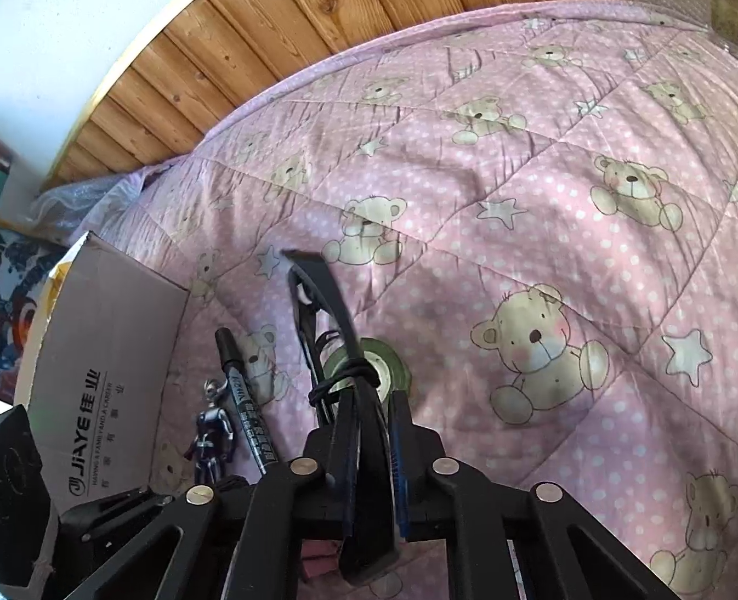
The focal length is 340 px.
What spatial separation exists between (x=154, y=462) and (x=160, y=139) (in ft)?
1.823

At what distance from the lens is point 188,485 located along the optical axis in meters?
0.198

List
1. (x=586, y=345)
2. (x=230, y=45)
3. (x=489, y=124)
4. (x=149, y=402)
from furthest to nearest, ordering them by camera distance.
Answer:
(x=230, y=45)
(x=149, y=402)
(x=489, y=124)
(x=586, y=345)

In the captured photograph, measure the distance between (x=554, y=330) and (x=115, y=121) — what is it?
0.721m

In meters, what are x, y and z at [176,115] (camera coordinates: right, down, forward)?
(-0.328, -0.318, 0.447)

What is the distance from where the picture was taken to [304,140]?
1.023ft

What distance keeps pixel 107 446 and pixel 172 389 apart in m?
0.081

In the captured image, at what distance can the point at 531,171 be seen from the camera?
0.180m

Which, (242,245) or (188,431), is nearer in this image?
(188,431)

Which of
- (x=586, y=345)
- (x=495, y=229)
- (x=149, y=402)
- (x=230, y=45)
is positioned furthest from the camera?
(x=230, y=45)

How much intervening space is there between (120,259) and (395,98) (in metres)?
0.283

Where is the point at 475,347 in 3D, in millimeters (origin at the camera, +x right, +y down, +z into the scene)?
(50, 22, 153)

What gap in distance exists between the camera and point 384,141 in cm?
25.3

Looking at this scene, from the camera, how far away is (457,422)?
0.468ft

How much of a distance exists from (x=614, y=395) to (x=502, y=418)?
51 millimetres

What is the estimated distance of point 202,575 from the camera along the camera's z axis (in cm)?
4.4

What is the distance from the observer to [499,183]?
187 mm

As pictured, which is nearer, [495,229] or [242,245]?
[495,229]

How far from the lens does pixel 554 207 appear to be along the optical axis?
0.163m

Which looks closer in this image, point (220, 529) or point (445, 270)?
point (220, 529)

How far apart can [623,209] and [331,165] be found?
221 millimetres

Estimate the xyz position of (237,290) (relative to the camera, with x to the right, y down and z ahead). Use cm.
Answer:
(-10.5, -0.8, 25.6)

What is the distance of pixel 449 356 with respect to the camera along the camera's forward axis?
0.158 metres
